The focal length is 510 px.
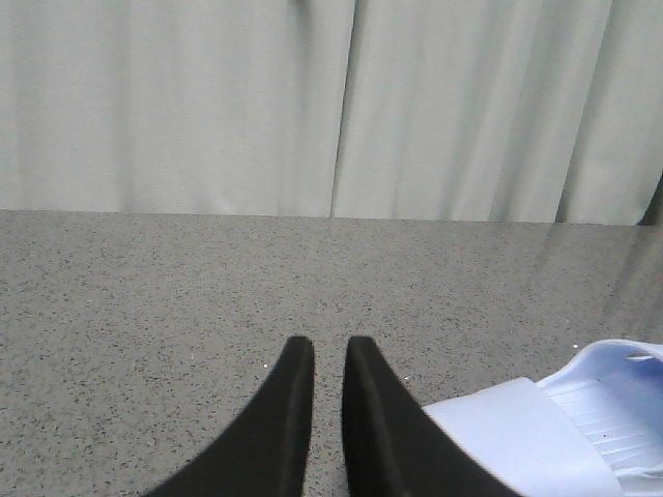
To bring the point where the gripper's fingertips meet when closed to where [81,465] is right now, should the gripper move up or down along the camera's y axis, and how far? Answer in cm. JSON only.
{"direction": "down", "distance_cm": 9.8}

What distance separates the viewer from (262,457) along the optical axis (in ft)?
0.23

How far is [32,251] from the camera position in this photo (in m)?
0.48

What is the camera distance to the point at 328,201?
680 millimetres

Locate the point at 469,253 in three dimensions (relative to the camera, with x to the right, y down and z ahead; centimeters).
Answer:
(17.6, 3.2, 65.3)

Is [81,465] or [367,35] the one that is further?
[367,35]

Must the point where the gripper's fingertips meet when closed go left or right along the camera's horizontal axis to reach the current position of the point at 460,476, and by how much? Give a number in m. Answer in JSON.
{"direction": "right", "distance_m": 0.017}

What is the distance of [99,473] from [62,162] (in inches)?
14.75

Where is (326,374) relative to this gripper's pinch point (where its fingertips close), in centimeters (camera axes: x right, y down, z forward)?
(-0.4, 7.8, 27.3)

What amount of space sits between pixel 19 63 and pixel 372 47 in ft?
1.22

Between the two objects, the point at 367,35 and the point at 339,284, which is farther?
the point at 367,35

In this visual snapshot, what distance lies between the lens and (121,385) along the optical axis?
0.34 metres

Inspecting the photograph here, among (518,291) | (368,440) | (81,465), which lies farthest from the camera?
(518,291)

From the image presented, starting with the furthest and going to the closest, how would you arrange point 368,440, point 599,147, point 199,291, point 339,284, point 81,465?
point 599,147 → point 339,284 → point 199,291 → point 81,465 → point 368,440

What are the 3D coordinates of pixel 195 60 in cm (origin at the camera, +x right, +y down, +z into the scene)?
(-15.2, -18.6, 57.1)

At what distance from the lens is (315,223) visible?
660mm

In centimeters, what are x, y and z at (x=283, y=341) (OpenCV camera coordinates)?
(-4.0, 9.3, 41.8)

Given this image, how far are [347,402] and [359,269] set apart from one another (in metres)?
0.46

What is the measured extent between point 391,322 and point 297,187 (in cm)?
25.8

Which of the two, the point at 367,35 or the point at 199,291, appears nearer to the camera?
the point at 199,291

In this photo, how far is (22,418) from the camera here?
306 millimetres

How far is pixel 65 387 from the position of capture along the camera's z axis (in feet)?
1.09

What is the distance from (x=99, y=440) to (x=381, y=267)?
34.0 centimetres

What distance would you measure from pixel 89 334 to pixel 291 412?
35.6 cm

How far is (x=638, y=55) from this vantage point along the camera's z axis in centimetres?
76.3

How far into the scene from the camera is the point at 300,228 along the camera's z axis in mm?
635

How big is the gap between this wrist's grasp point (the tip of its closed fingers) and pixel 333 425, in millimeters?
247
